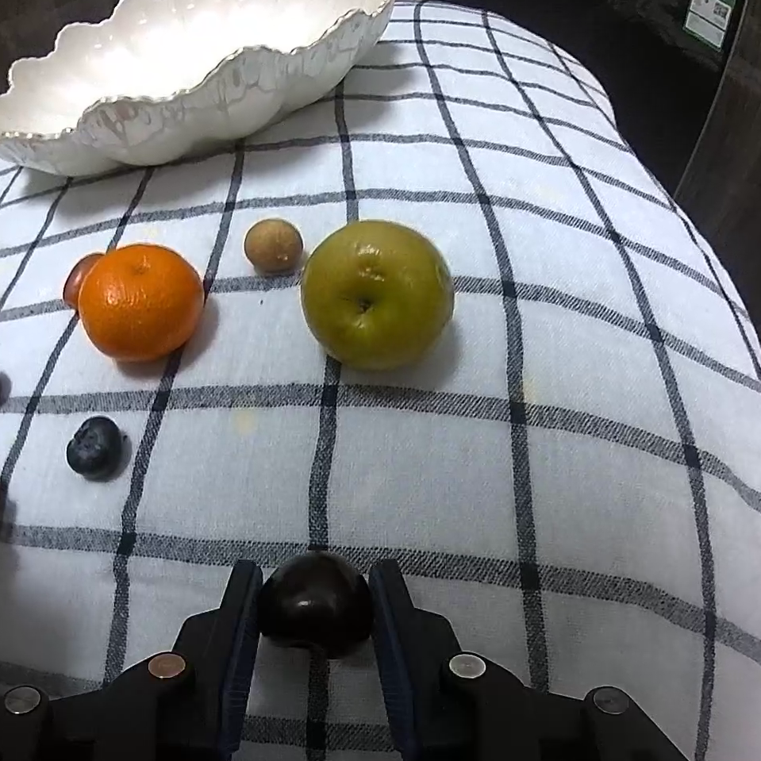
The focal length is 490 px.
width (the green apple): 4.6 cm
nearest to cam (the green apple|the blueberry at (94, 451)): The green apple
